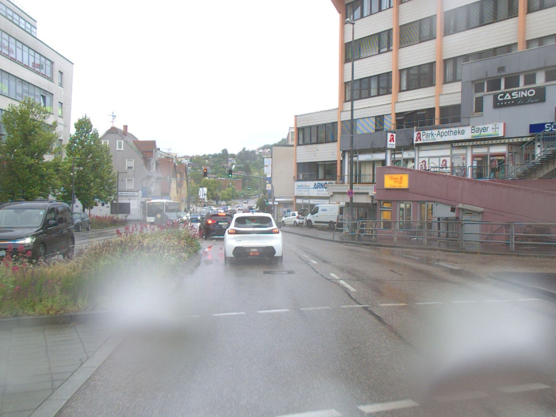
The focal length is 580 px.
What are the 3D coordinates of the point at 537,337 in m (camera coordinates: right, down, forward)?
(3.24, 1.54, 7.27)

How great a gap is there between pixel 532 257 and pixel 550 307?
34.1 ft

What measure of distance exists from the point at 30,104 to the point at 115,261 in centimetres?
4616

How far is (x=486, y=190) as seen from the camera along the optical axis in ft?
83.2

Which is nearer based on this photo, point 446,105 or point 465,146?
point 465,146

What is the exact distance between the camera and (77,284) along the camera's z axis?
8.49 m

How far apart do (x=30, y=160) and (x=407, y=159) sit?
31987 mm

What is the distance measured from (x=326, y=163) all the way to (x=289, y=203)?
18901 millimetres

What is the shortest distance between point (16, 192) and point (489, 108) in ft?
128

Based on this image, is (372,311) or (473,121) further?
(473,121)

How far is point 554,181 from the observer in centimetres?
2565

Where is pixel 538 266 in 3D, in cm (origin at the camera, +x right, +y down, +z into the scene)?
(746, 156, 1658)

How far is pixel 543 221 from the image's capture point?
23.1 meters

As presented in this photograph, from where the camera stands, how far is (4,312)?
25.1 ft

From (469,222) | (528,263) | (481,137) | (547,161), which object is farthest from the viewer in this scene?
(481,137)

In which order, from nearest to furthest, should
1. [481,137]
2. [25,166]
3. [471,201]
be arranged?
[471,201], [481,137], [25,166]

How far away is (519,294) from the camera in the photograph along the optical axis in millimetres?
11220

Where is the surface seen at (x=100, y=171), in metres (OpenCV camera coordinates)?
(-20.93, -4.19, 68.76)

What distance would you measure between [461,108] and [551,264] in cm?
2357

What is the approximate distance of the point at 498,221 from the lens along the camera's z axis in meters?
24.9

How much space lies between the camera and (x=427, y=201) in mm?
28182

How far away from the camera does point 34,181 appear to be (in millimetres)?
50839

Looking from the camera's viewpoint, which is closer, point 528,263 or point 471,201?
point 528,263
